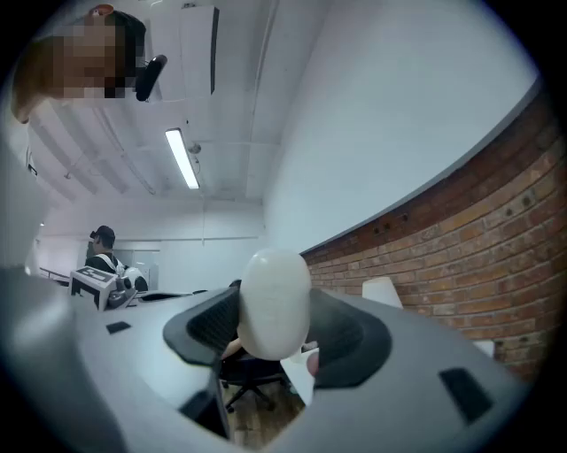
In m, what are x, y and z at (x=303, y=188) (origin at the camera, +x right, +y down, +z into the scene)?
(0.240, -0.348, 1.270)

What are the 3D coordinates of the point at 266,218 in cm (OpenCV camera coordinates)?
(-28.2, -11.8, 293.6)

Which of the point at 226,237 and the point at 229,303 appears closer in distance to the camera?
the point at 229,303

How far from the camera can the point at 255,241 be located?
113.93 inches

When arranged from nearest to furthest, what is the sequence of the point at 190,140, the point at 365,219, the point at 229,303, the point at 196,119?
the point at 229,303 < the point at 365,219 < the point at 196,119 < the point at 190,140

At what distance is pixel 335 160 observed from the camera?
80.7cm

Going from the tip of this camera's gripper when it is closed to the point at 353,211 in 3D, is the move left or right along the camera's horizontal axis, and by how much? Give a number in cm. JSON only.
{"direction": "right", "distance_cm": 43.1}

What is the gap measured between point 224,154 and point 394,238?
240.2 centimetres

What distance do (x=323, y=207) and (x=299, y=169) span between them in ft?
1.935

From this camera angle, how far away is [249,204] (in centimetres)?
319.2

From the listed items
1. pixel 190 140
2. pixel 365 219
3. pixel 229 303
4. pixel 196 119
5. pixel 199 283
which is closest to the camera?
pixel 229 303

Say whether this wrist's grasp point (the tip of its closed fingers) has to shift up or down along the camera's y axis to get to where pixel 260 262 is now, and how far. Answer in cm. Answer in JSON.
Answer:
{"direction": "up", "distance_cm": 2.2}

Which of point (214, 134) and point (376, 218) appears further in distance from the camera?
point (214, 134)

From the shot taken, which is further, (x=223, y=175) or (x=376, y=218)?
(x=223, y=175)

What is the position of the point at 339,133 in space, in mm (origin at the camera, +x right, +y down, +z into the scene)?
(397, -597, 728)

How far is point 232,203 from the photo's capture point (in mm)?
3079

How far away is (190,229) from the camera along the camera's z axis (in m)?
2.578

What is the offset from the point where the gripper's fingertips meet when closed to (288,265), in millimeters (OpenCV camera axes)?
(15, -19, 0)

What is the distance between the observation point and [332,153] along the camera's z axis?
82.3 centimetres

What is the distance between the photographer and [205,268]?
2.399m

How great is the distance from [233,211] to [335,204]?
261.2cm

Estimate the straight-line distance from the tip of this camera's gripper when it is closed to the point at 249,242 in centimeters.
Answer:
283.0

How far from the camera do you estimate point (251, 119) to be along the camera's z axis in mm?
1489

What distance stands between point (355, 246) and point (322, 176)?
574mm

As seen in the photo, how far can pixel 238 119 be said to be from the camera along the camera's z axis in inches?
57.23

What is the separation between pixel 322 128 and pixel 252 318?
120.1 cm

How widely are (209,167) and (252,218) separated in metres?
1.443
